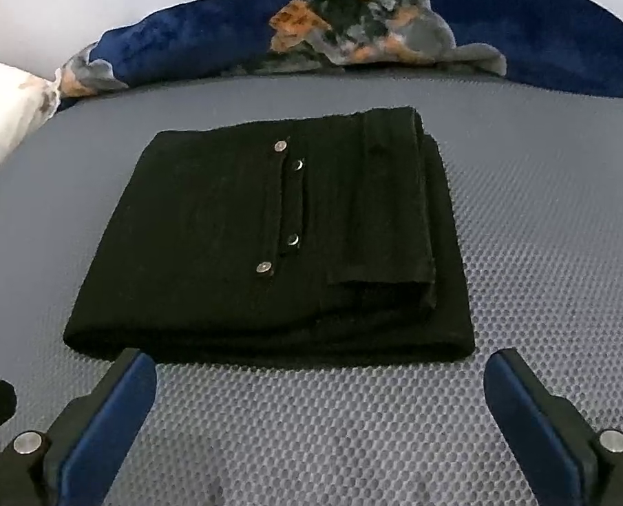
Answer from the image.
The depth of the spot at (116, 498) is 0.193 meters.
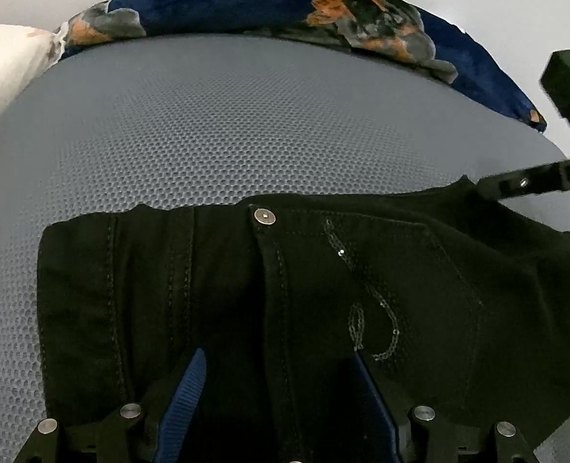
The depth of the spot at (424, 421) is 0.067 meters.
